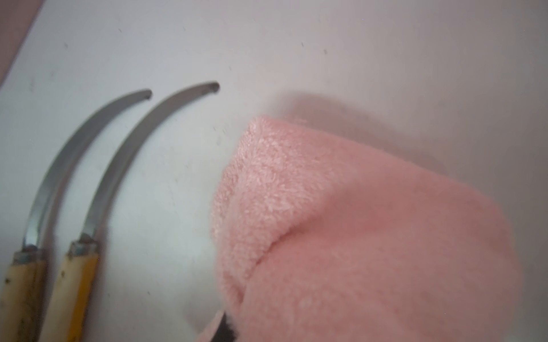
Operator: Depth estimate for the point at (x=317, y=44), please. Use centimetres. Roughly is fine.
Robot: 16 centimetres
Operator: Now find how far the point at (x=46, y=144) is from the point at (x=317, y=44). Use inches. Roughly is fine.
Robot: 11 inches
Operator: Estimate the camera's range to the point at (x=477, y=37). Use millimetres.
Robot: 135 millimetres
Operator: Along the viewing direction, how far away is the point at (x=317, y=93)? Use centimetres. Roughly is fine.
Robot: 15 centimetres
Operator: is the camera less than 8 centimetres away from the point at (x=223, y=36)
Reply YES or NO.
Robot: NO
